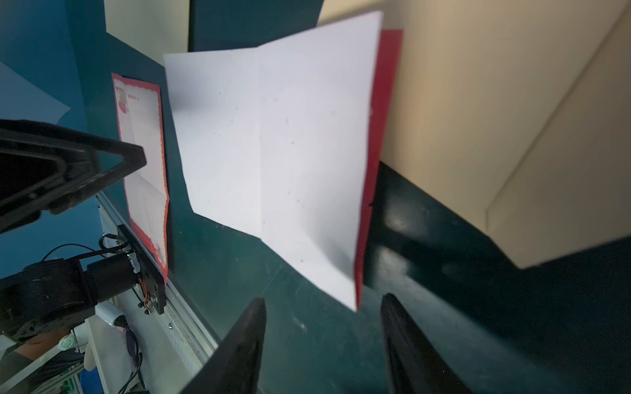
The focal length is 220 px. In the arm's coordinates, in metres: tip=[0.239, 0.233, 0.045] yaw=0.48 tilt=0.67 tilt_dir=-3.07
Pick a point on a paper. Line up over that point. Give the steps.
Paper: pixel (270, 107)
Where the gripper would land: (352, 274)
Gap right in the picture ≈ -0.053 m
Gap up in the picture ≈ 0.084 m
Picture right, in the arm's axes = (cos(yaw), sin(yaw)) = (cos(0.48), sin(0.48)) = (0.887, 0.462)
Picture up, in the arm's axes = (-sin(yaw), cos(yaw)) = (-0.462, 0.887)
Move = gap right · picture right + gap up · picture up = -0.053 · (0.887, 0.462) + 0.084 · (-0.462, 0.887) = (-0.086, 0.050) m
New position = tip + move = (0.239, 0.233) + (-0.086, 0.050) = (0.153, 0.283) m
Distance to move = √((-0.086)² + 0.050²) = 0.099 m
Already lined up (within 0.02 m)? 0.099 ≥ 0.02, so no
